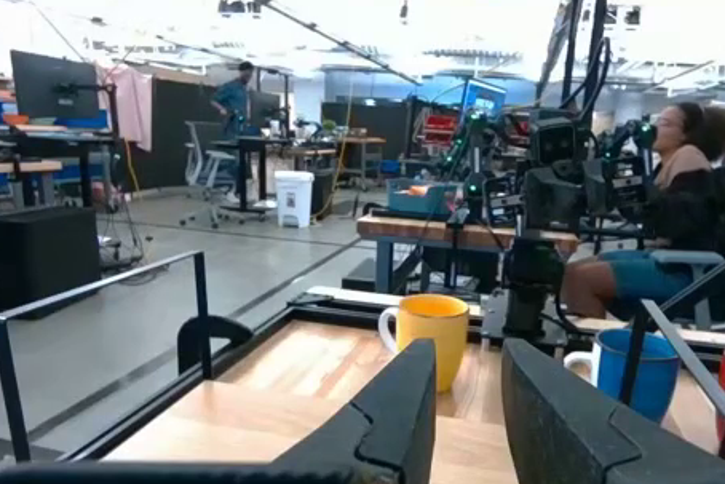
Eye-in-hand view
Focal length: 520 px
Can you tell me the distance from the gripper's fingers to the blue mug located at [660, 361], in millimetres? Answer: 447 millimetres
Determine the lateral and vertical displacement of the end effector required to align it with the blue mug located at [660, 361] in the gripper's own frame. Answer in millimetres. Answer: 212 millimetres to the right, 195 millimetres down
